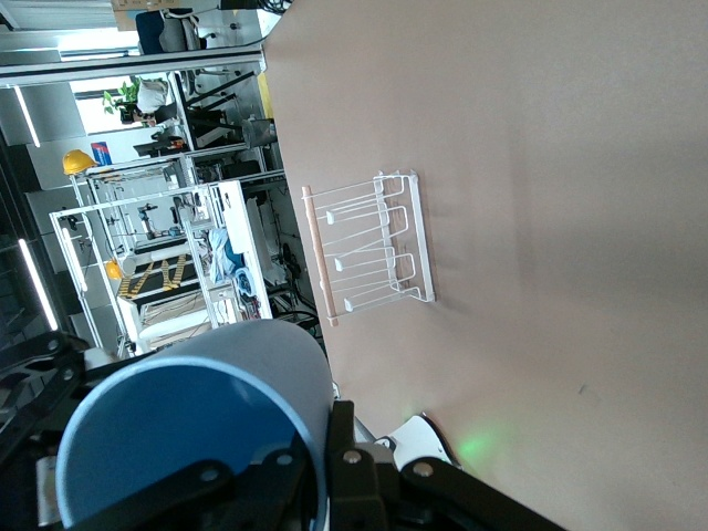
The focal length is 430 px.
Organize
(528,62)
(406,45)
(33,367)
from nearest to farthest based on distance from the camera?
(33,367) → (528,62) → (406,45)

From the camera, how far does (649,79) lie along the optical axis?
0.367 metres

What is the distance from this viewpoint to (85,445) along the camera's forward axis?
13.6 cm

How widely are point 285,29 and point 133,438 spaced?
114.6 centimetres

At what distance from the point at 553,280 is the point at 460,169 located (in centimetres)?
20.6

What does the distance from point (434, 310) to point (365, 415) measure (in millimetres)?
639

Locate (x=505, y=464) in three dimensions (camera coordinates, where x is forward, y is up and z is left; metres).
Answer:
(0.705, -0.327, -0.246)

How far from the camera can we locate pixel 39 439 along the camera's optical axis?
0.815 feet

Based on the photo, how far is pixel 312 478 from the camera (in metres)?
0.126

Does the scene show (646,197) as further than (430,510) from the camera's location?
Yes

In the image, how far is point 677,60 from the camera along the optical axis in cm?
34.5

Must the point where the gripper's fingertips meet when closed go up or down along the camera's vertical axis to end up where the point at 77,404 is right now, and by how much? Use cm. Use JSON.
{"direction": "down", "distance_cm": 2.4}

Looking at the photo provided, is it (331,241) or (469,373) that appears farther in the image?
(331,241)

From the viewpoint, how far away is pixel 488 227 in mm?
597

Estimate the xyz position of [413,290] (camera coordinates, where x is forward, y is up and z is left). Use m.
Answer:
(0.816, -0.044, -0.107)

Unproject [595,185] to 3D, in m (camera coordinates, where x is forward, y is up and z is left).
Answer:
(0.437, 0.084, -0.245)

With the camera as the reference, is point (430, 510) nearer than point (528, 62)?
Yes

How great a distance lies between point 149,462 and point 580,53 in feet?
1.586

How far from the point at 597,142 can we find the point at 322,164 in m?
0.752

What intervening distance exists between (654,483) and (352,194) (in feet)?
2.352

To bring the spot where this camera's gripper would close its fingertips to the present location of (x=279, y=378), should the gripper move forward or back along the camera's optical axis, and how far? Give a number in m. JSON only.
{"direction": "back", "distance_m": 0.031}

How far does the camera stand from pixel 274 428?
20.8 centimetres

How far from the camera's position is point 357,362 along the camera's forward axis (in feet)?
4.039

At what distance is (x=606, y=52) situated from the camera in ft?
1.289

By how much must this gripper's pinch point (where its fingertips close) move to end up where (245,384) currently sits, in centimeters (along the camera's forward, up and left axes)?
(4.4, 0.3, 4.4)

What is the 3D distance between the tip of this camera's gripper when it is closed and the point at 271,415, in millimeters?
58

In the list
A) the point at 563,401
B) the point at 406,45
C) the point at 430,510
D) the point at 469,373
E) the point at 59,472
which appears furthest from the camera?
the point at 469,373
